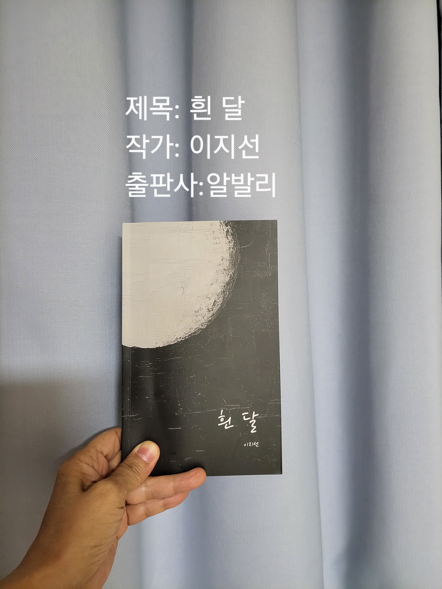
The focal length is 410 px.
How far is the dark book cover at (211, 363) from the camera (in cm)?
33.2
